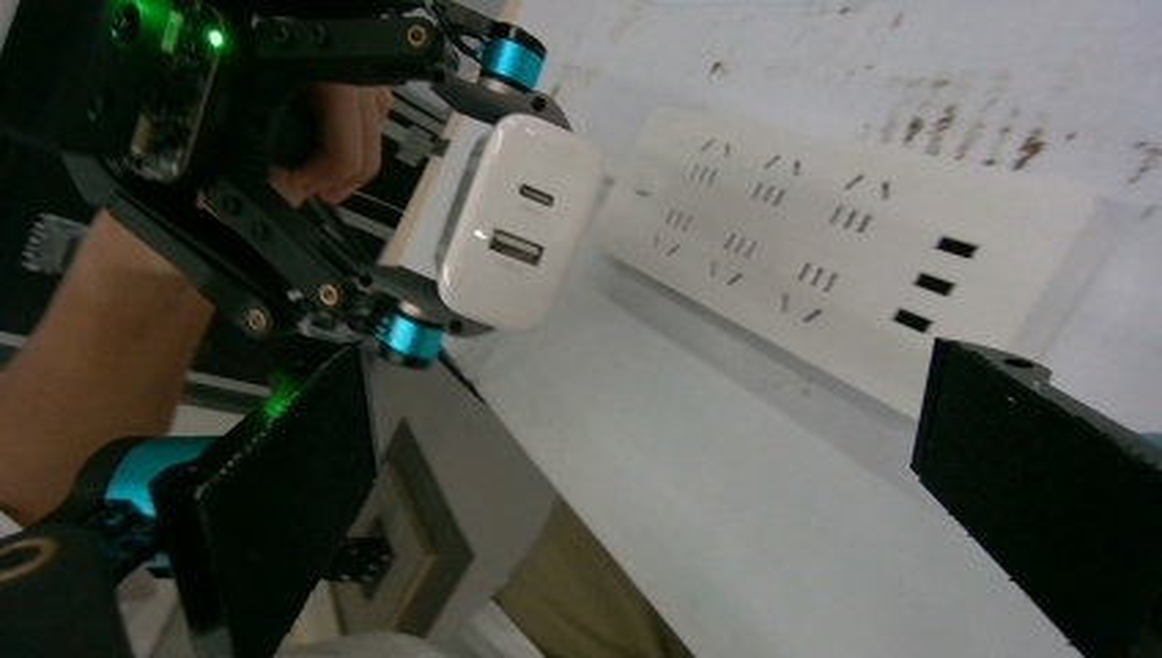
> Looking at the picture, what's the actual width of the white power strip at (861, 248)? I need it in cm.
8.6 centimeters
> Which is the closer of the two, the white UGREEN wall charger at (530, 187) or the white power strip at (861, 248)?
The white UGREEN wall charger
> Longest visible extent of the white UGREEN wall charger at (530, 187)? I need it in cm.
4.7 centimeters
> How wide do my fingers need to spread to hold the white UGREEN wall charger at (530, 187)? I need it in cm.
2.8 centimeters
